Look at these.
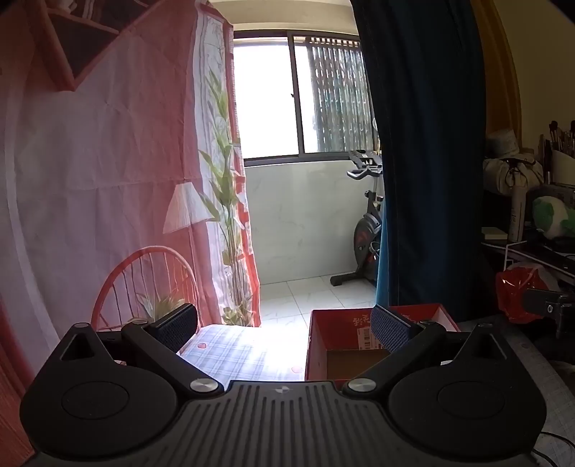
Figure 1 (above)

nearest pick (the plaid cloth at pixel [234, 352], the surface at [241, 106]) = the plaid cloth at pixel [234, 352]
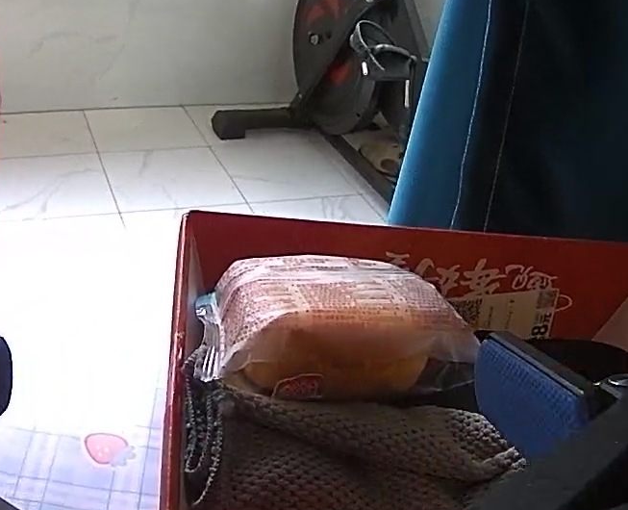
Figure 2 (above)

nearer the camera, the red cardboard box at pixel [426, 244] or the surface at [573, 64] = the red cardboard box at pixel [426, 244]
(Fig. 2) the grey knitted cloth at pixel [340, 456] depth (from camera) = 27.4 centimetres
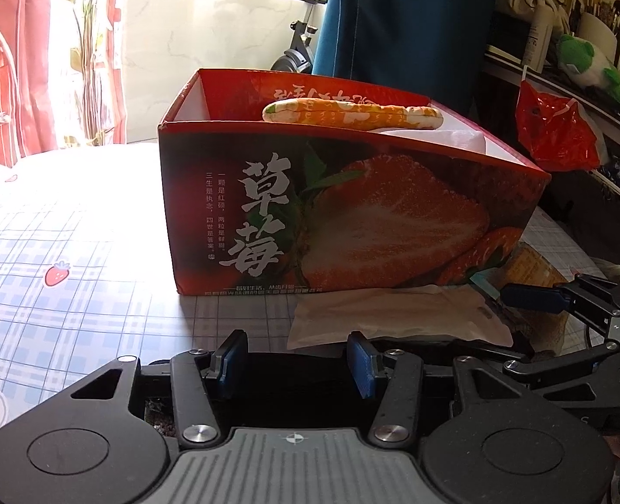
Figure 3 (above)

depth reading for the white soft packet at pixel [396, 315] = 23.7 centimetres
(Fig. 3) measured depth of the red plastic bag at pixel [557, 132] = 36.7 centimetres
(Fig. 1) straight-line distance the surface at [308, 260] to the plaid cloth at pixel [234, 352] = 175.9 centimetres
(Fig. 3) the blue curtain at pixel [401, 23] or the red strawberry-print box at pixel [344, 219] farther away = the blue curtain
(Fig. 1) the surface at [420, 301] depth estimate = 68.7 centimetres
